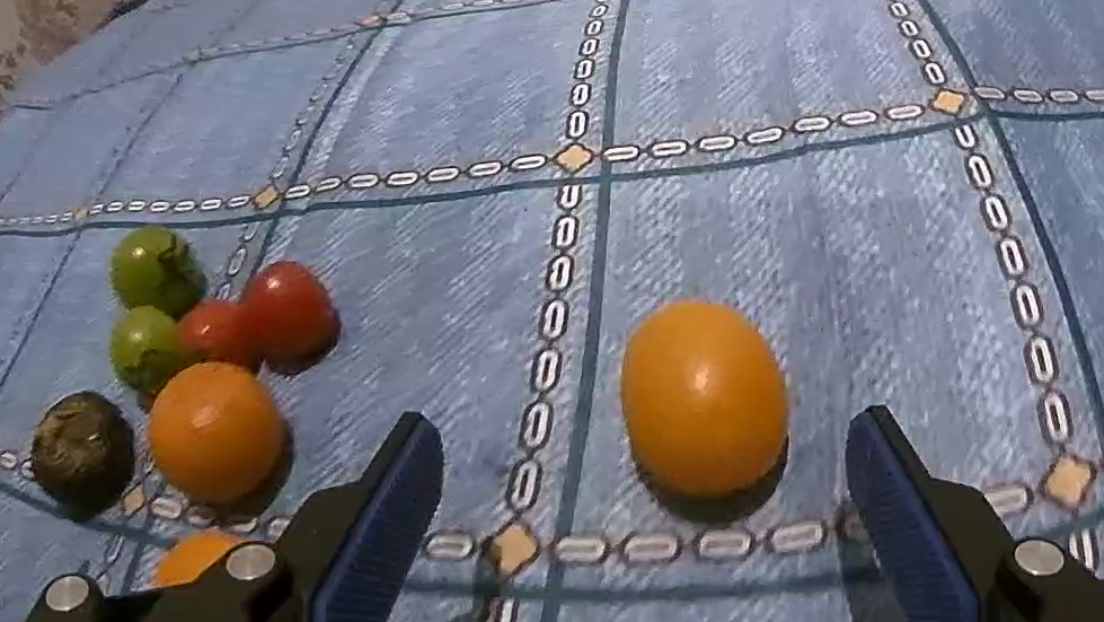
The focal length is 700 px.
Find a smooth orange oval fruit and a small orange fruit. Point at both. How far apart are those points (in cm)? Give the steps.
Smooth orange oval fruit: pixel (704, 397), depth ≈ 13.5 cm
Small orange fruit: pixel (214, 422), depth ≈ 14.7 cm
Offset in the image plane ≈ 12.1 cm
Depth offset = 14.7 - 13.5 = 1.2 cm
Distance = √(offset in the image plane² + depth offset²) = √(12.1² + 1.2²) = 12.2 cm
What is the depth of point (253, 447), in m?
0.153
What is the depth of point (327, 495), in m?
0.085
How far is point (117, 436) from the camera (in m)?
0.166
